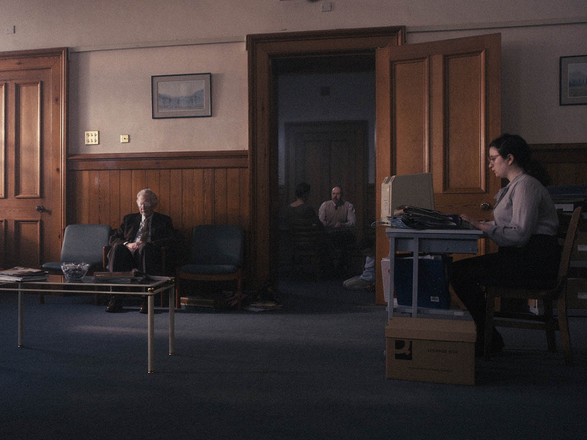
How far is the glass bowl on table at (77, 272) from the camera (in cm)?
258.0
